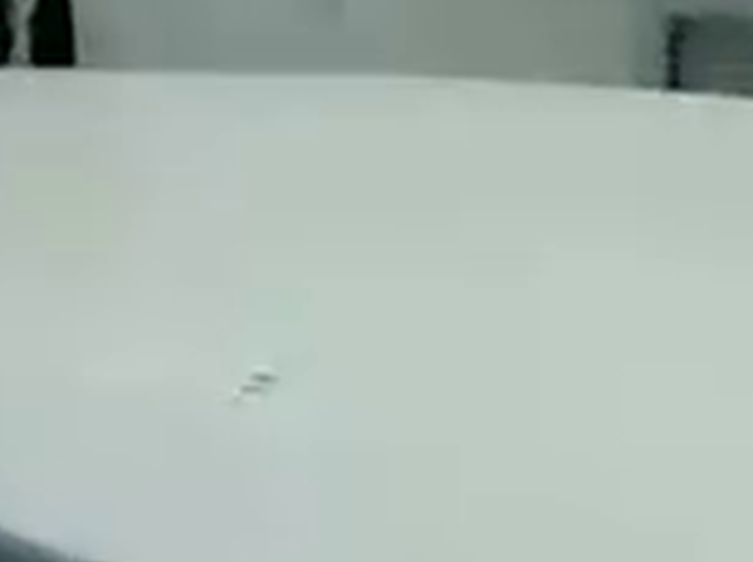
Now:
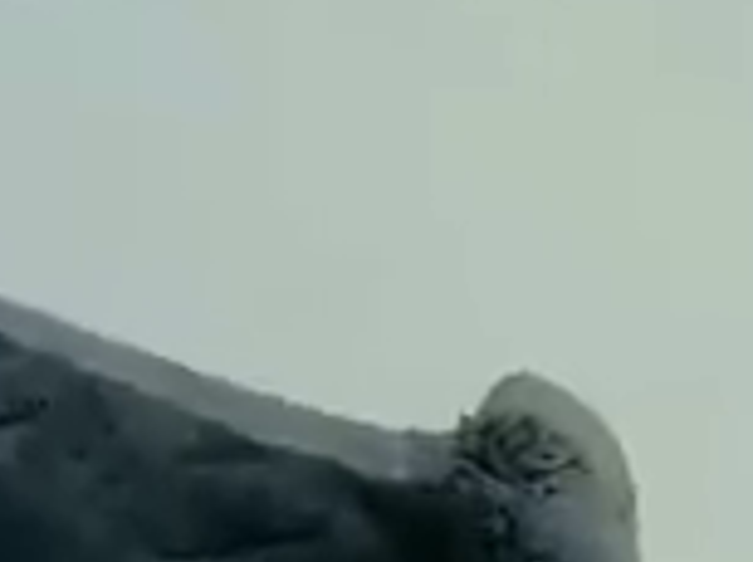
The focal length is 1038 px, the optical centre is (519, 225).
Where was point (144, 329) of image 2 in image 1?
out of view
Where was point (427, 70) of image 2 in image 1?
[601, 453]
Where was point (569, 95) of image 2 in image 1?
[693, 451]
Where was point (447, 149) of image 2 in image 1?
[631, 505]
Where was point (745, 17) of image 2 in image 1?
out of view
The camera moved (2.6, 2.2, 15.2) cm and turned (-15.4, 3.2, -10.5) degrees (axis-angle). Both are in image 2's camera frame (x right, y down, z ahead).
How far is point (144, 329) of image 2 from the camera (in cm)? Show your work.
Match in image 1: out of view, so can't triangulate
Depth by eye ≈ 16.6 cm
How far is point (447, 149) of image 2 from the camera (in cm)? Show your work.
Match in image 1: (631, 505)
Lens distortion: too large to triangulate
Depth by eye ≈ 22.9 cm
